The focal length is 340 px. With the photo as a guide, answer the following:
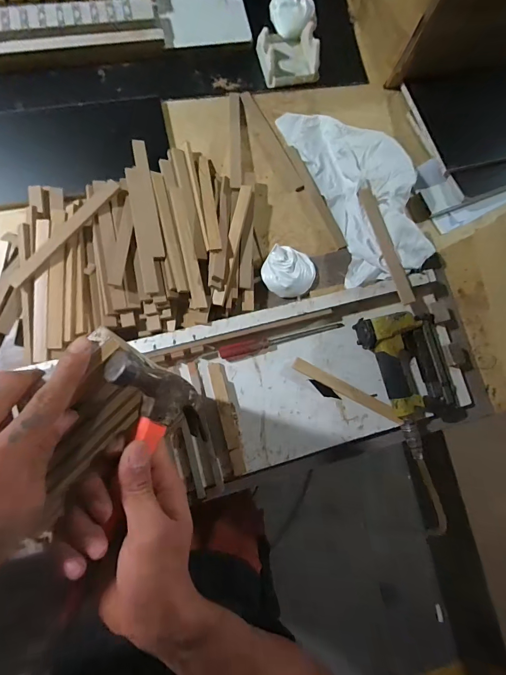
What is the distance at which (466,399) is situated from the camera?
0.626 meters

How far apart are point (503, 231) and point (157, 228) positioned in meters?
0.681

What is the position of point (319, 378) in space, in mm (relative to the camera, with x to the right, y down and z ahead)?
(116, 70, 594)

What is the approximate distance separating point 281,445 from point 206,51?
0.804 m

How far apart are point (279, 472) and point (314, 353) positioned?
0.867 meters

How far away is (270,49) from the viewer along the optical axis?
691 mm

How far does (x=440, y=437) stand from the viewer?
1.415m

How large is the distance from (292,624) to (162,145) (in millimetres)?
1520

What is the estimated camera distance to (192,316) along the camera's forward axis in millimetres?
586

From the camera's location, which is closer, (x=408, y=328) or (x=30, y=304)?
(x=30, y=304)

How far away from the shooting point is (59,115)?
62.2cm

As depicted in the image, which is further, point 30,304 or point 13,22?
point 13,22

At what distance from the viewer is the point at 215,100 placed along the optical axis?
0.691 m

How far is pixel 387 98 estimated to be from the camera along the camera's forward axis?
2.502ft

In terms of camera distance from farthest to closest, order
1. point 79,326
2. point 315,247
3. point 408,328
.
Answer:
point 315,247, point 408,328, point 79,326

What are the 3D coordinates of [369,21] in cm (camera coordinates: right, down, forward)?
(25.2, -68.2, 74.1)

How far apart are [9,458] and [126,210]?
0.490 metres

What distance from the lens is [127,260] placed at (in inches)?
22.19

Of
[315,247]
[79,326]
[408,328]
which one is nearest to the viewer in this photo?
[79,326]

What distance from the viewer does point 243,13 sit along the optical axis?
0.748 metres

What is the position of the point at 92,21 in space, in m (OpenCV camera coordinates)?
(-0.307, -0.603, 0.655)

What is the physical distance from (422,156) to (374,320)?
0.405 metres

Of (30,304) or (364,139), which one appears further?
(364,139)
